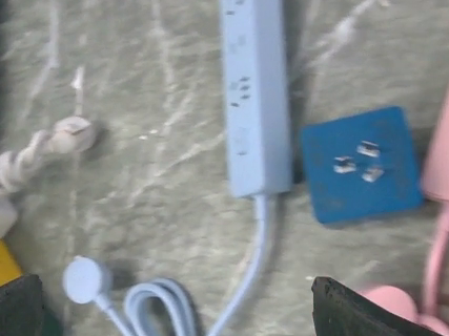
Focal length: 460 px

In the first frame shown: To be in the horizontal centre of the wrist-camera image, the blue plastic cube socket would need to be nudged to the left.
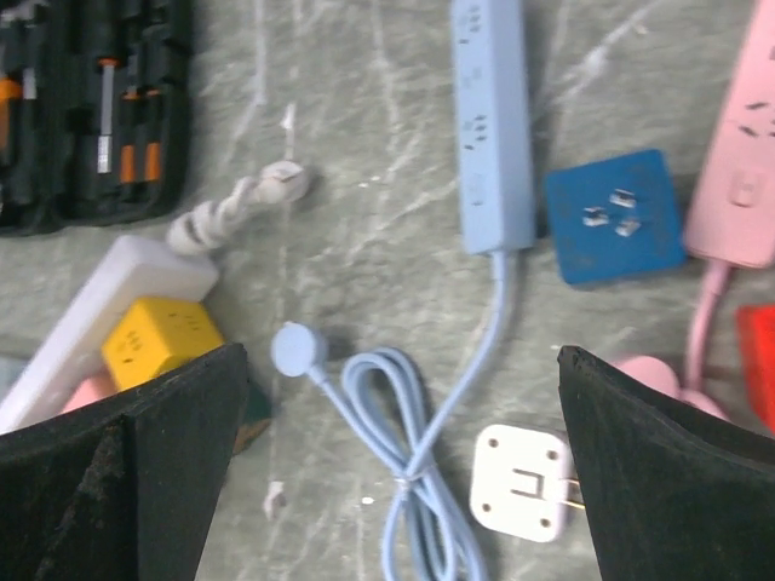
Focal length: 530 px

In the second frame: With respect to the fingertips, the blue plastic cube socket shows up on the right side of the frame.
